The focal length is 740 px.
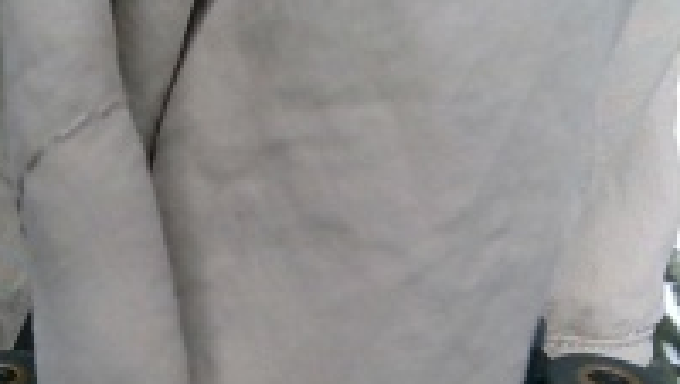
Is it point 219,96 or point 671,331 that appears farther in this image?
point 671,331

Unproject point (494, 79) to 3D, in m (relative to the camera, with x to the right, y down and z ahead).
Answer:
(0.013, -0.009, 0.067)

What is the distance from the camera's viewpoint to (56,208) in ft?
0.202

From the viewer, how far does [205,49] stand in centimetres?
6.7

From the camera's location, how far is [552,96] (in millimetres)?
71

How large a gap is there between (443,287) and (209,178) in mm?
23

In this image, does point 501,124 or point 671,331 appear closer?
point 501,124

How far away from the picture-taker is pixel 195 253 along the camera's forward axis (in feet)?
0.221

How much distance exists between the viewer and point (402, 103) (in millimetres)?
64

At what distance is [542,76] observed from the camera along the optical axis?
0.228ft

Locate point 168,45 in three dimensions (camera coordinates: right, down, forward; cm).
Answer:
(-1.6, -1.4, 6.8)

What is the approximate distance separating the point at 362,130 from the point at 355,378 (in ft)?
0.071

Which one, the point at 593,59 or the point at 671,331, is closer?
the point at 593,59

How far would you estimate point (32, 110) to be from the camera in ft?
0.202

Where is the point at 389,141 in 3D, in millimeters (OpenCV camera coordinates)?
(4, -4, 65)

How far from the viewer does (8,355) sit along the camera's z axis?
0.252 feet

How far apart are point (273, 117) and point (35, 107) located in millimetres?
21

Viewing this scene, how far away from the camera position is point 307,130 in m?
0.065
